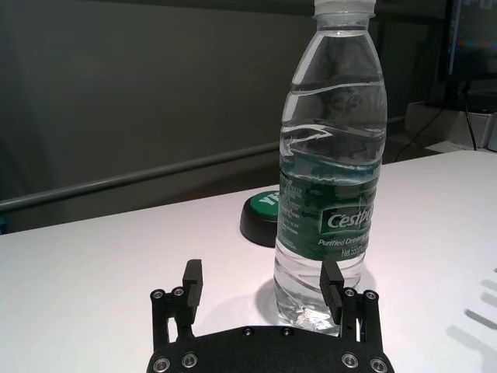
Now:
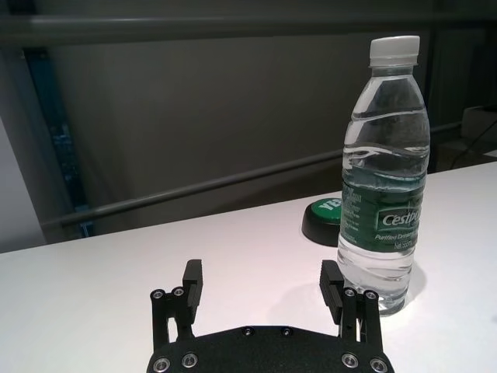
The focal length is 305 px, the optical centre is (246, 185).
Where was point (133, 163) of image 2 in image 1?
[55, 148]
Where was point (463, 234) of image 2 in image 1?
[412, 230]
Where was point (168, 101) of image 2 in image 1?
[98, 77]
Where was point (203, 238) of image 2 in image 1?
[120, 239]
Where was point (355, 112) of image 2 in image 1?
[294, 82]
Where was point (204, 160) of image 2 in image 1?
[142, 147]
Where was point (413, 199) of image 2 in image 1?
[365, 194]
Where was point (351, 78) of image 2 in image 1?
hidden
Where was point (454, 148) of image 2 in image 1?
[399, 141]
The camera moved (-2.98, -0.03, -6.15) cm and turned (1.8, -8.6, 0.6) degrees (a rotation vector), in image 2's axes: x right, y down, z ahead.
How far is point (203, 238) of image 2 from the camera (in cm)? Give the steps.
In image 1: (120, 239)
Lens distortion: small
Corrected for the turn = (120, 239) rotated by (-1.8, 8.6, -0.6) degrees = (171, 247)
Parallax in x = 171 - 203 = -32 px
Pixels from centre = 171 - 246 = -75 px
Depth = (focal length · move right - pixels from centre · move ahead) / parallax = (305 · (-2.98) - (-75) · (-6.15)) / (-32) = (-908.9 - 461.25) / (-32) = -1370.15 / (-32) = 42.8 cm
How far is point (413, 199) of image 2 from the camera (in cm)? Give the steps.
In image 1: (365, 194)
Lens distortion: small
Corrected for the turn = (365, 194) rotated by (-1.8, 8.6, -0.6) degrees = (422, 203)
Parallax in x = 422 - 413 = 9 px, too small to triangulate
Depth by eye ≈ 23.5 cm
